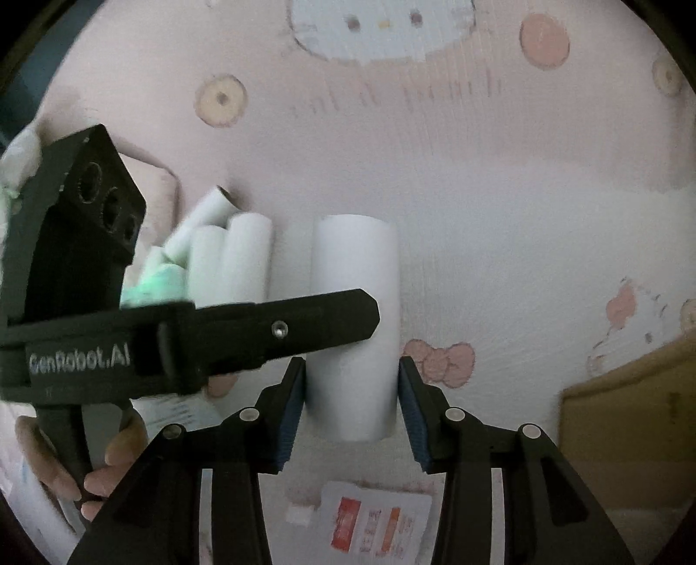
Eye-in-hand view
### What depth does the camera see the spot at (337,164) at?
Close to 25.8 cm.

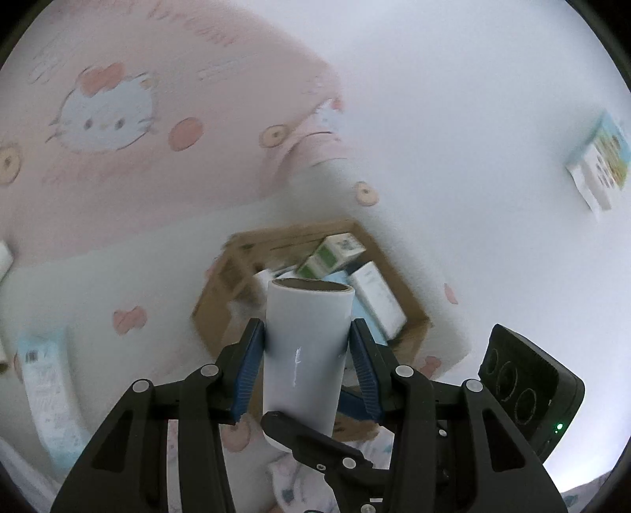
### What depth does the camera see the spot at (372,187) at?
Close to 49.5 cm.

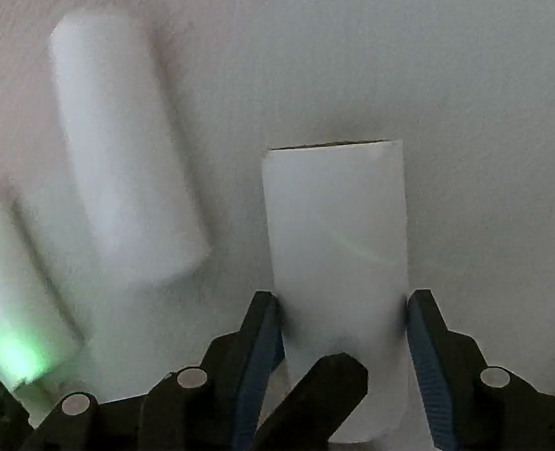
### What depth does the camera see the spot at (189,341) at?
Close to 16.7 cm.

